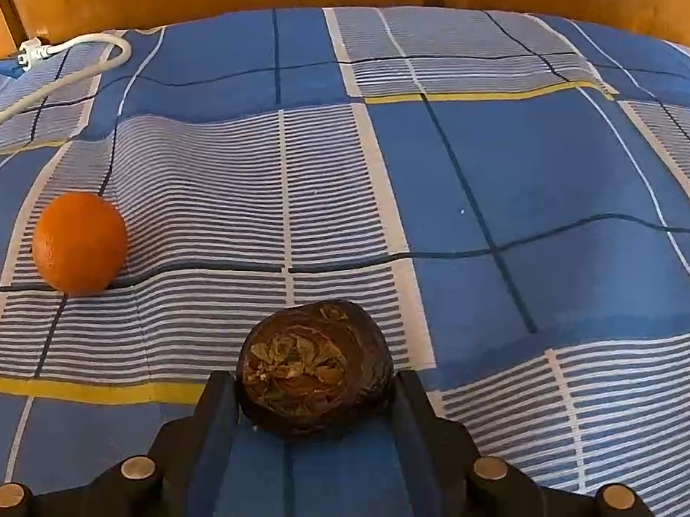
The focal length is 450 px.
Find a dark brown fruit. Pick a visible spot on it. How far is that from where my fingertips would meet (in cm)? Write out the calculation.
Where the fingertips would meet: at (317, 385), depth: about 12.9 cm
Dark brown fruit: at (315, 367), depth: about 10.8 cm
Ahead = object depth - fingertip depth = 10.8 - 12.9 = -2.1 cm
Right of the fingertips: about -0.1 cm
Down from the fingertips: about -1.1 cm
Straight-line distance = sqrt(ahead^2 + right^2 + down^2) = sqrt((-2.1)^2 + (-0.1)^2 + (-1.1)^2) = 2.4 cm
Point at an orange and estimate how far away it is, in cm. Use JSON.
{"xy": [81, 236], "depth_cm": 14.4}
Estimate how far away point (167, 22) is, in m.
0.342
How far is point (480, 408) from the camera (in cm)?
11.7
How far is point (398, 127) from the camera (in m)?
0.209
